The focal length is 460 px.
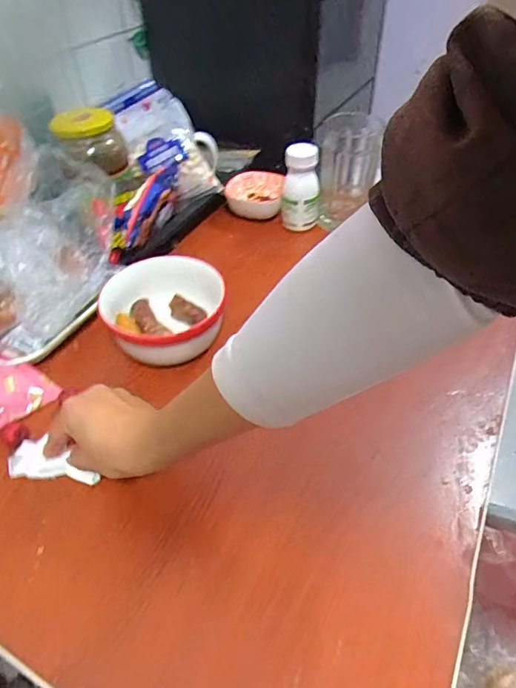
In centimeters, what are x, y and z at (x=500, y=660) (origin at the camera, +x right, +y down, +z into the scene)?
(17.9, 23.4, 34.3)

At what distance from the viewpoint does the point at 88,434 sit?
1.082ft

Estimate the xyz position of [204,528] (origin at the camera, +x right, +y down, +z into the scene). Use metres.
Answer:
(-0.041, 0.144, 0.362)

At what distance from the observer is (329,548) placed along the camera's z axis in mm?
358

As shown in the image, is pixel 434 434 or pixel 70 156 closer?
pixel 434 434

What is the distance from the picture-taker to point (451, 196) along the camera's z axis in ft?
0.543

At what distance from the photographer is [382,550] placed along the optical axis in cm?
35.4

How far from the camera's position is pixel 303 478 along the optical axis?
15.52 inches

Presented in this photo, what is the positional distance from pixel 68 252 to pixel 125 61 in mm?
495

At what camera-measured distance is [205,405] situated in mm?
305

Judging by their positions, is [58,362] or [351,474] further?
[58,362]

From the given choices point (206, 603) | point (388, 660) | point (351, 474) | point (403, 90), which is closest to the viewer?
point (388, 660)

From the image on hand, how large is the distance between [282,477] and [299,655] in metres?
0.128

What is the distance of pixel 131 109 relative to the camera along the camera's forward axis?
1.952 feet

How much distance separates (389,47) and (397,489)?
0.897 meters

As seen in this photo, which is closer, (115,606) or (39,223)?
(115,606)

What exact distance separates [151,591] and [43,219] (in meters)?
0.362

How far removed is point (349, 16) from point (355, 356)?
792 mm

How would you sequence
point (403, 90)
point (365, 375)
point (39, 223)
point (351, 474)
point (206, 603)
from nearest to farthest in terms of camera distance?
point (365, 375), point (206, 603), point (351, 474), point (39, 223), point (403, 90)

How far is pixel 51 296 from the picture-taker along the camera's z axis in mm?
457

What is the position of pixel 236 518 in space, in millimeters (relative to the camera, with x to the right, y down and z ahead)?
(-17, 139, 370)

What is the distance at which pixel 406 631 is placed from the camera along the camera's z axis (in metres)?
0.310

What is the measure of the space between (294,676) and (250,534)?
9.7 centimetres
